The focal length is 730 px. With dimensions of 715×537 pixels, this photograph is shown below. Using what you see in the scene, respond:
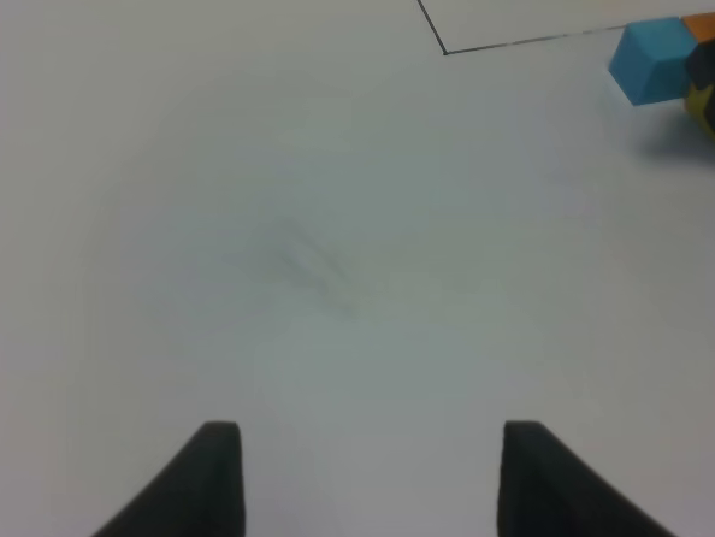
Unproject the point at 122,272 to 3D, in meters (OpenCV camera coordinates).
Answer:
(-0.135, 0.002, 0.419)

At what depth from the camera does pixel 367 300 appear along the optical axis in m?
0.414

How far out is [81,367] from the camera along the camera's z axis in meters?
0.386

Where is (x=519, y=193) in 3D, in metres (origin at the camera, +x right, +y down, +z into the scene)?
(0.101, -0.047, 0.460)

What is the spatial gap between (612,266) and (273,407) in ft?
0.695

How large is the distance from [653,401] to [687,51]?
0.790 ft

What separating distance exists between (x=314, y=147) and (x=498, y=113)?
0.420 ft

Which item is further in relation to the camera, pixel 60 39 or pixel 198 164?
pixel 60 39

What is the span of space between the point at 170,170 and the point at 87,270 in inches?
3.32

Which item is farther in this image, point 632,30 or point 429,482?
point 632,30

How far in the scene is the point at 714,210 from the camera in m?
0.457

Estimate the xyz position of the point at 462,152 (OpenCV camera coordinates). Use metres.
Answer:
(0.069, -0.076, 0.477)

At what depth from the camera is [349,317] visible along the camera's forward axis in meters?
0.407

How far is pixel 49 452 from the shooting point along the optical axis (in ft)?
1.184

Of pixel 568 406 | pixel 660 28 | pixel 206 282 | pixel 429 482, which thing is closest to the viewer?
pixel 429 482

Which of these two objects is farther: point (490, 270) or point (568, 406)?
point (490, 270)

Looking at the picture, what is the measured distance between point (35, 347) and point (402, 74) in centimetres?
29.9

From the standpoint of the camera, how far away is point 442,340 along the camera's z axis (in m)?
0.402

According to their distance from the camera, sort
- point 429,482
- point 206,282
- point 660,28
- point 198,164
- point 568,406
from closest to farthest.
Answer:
point 429,482
point 568,406
point 206,282
point 198,164
point 660,28

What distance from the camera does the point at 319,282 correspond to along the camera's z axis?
419 millimetres

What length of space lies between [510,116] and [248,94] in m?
0.179

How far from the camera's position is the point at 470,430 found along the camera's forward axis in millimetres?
374

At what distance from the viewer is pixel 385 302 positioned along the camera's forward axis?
0.413 metres
